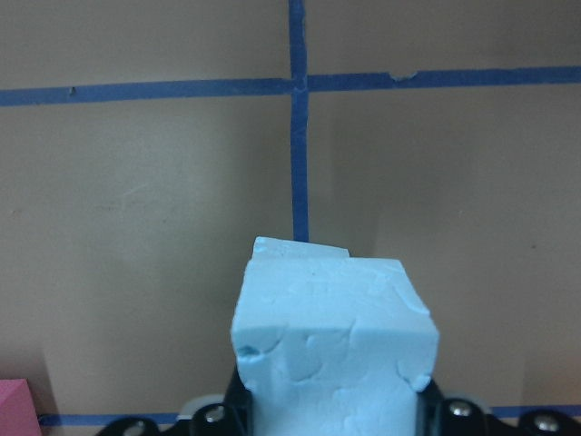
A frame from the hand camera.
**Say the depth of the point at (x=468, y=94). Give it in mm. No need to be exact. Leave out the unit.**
255

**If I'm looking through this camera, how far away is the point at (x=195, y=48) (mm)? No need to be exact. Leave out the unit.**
251

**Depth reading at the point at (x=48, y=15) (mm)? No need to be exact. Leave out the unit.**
248

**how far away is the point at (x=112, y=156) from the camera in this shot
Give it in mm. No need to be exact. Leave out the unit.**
269

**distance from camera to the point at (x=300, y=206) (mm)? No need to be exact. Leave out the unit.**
275

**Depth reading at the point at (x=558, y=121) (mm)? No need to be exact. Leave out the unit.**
258

